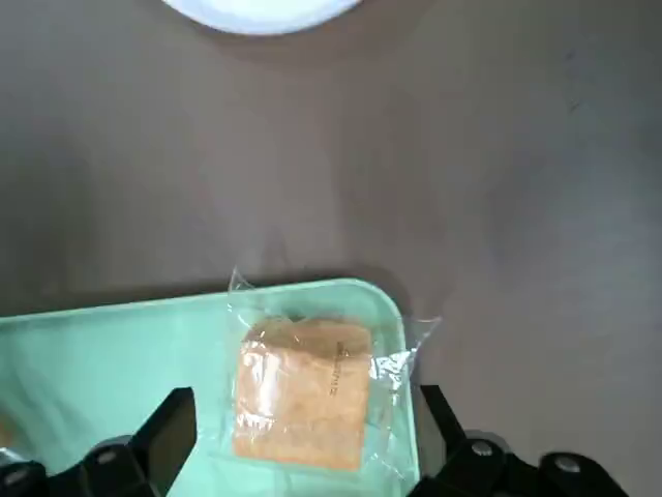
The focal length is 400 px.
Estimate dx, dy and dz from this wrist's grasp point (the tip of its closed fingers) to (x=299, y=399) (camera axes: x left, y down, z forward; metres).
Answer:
(0.008, 0.021, 0.049)

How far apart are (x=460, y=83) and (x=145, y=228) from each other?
0.214 metres

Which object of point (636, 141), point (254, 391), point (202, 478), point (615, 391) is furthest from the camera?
point (202, 478)

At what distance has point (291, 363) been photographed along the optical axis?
0.679 feet

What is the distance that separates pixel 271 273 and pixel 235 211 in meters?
0.045

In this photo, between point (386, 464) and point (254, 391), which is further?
point (386, 464)

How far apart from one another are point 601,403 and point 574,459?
21.0 centimetres

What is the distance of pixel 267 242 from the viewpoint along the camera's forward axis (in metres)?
0.253

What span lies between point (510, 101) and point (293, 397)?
207 mm

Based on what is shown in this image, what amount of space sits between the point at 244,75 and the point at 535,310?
230mm

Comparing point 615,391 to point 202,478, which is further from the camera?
point 202,478

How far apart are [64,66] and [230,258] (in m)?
0.155

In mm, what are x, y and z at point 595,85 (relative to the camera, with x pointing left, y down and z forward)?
(-153, -96, 231)

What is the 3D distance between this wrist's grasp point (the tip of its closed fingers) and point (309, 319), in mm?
94

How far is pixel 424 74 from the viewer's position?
23.5cm

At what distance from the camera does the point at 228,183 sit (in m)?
0.249

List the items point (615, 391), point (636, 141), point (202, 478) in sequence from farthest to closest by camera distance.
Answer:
point (202, 478) → point (615, 391) → point (636, 141)

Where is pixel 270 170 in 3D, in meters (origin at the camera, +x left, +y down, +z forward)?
(0.038, -0.049, 0.247)

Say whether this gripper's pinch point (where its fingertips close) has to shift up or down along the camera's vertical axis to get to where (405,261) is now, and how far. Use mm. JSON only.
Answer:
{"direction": "up", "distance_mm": 48}

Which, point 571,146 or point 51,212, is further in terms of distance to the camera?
point 51,212

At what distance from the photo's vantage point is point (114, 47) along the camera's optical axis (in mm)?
242

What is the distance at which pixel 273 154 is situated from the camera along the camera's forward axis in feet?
0.806

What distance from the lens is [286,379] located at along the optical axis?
8.11 inches

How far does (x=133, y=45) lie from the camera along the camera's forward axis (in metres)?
0.241

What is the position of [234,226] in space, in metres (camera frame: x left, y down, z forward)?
(0.062, -0.015, 0.253)

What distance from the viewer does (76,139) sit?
0.823ft

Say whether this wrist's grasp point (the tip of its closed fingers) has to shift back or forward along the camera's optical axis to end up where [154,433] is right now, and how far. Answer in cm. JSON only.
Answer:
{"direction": "back", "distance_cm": 4.4}
